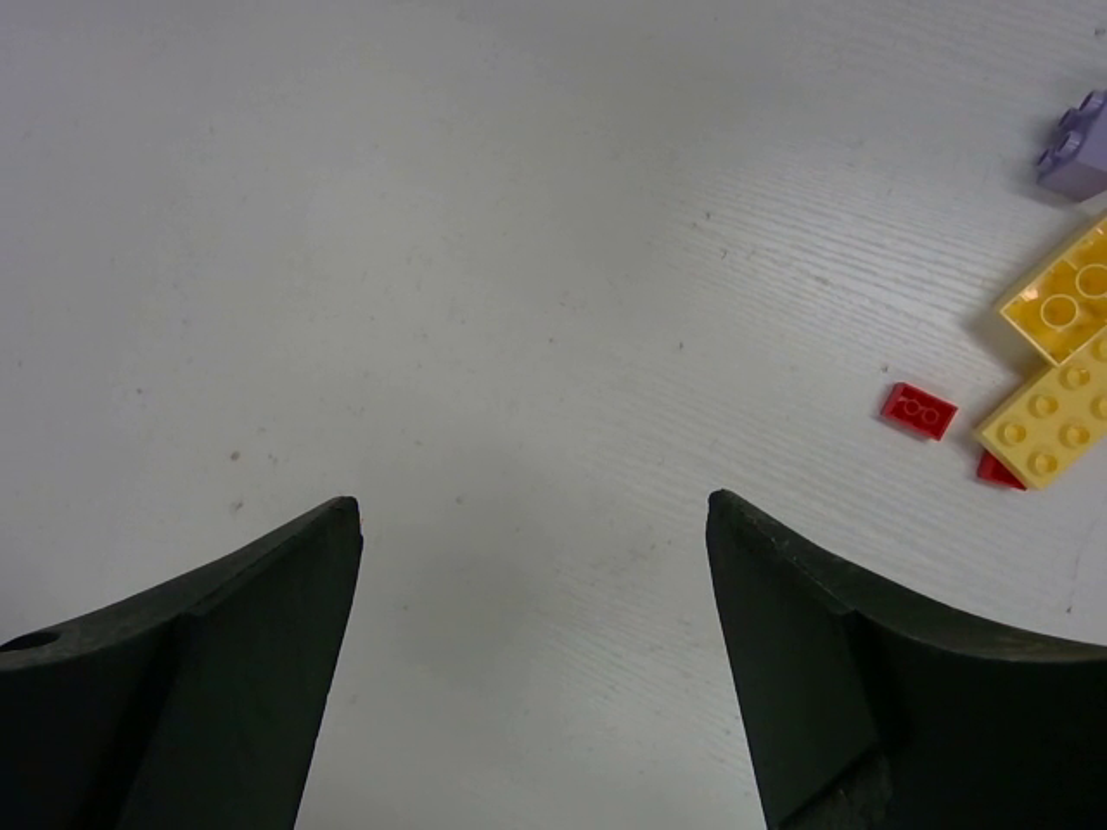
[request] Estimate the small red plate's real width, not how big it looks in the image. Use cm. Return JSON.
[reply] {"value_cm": 1.9}
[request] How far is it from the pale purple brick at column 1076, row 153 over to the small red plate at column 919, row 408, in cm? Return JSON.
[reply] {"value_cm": 10.7}
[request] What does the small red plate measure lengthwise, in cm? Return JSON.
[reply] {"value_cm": 2.7}
